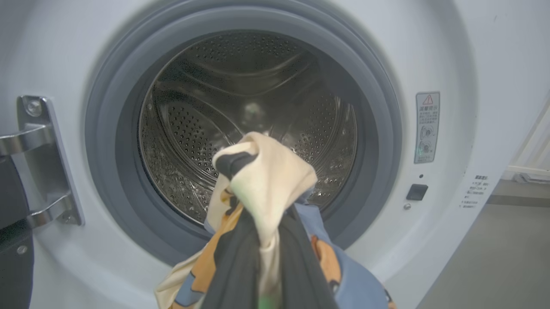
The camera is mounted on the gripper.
The distance from the camera to the point at (380, 46) is 7 in.
In this photo, of the red triangle at (428, 101) and the point at (426, 182), the more distant one is the point at (426, 182).
The distance from the point at (406, 49) to the point at (65, 51) is 11 in.
